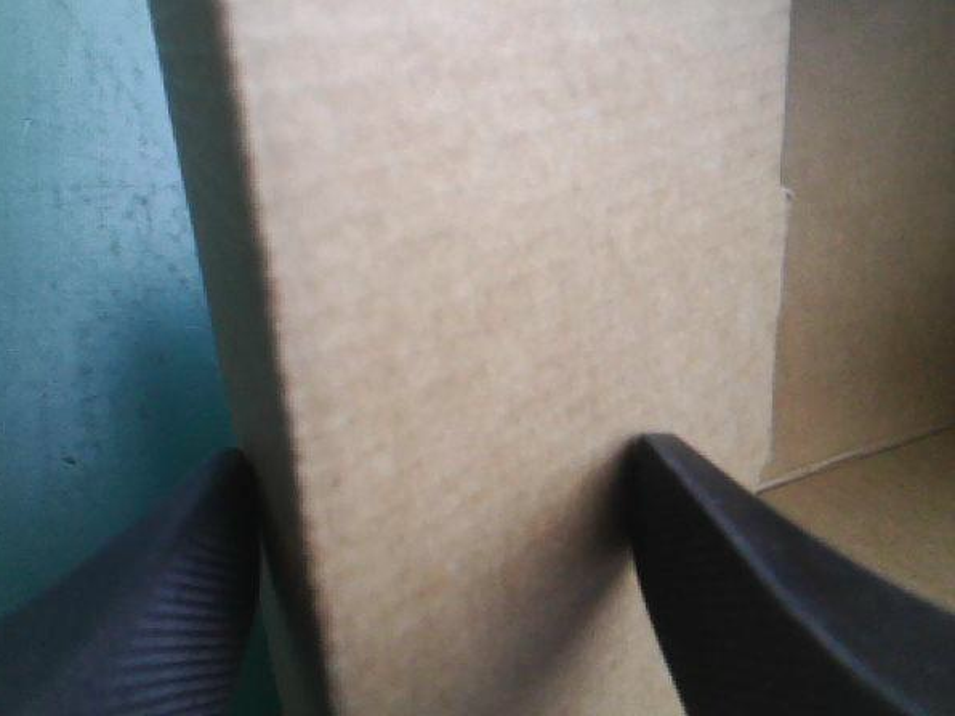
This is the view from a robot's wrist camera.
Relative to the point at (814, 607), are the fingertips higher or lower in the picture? higher
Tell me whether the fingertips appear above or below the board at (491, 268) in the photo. below
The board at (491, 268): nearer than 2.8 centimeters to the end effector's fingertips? no
